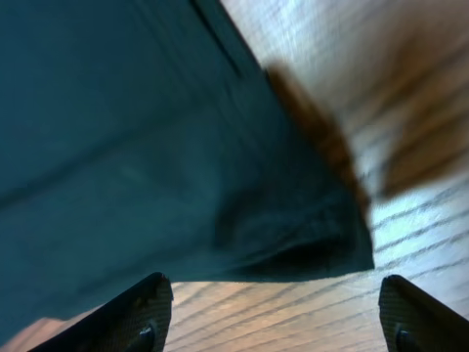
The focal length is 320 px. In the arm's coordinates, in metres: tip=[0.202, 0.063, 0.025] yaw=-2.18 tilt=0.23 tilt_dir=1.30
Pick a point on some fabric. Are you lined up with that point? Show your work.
Fabric: pixel (148, 171)
Going straight down, the gripper lands at: (294, 221)
Offset right in the image ≈ -0.063 m
Offset up in the image ≈ 0.013 m
Image right, in the arm's axes = (cos(yaw), sin(yaw)) = (cos(-2.18), sin(-2.18)) = (-0.572, -0.820)
Image up, in the arm's axes = (-sin(yaw), cos(yaw)) = (0.820, -0.572)
Move = offset right * image right + offset up * image up = -0.063 * (-0.572, -0.820) + 0.013 * (0.820, -0.572) = (0.047, 0.044) m
New position = tip + move = (0.202, 0.063) + (0.047, 0.044) = (0.249, 0.107) m
Length of the move = sqrt(0.047^2 + 0.044^2) = 0.064 m
Lined up (within 0.02 m)? 0.064 >= 0.02, so no
